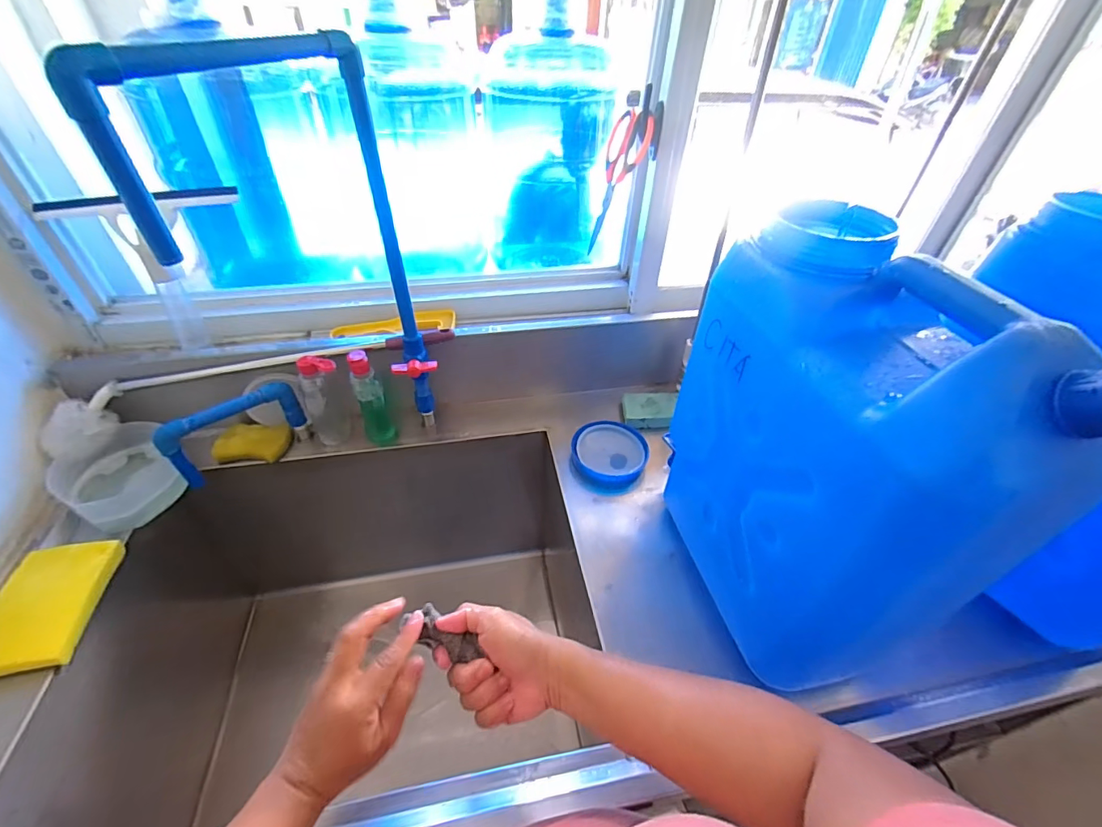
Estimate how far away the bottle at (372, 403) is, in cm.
75.3
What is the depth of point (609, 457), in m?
0.750
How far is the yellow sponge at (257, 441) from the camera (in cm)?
75.4
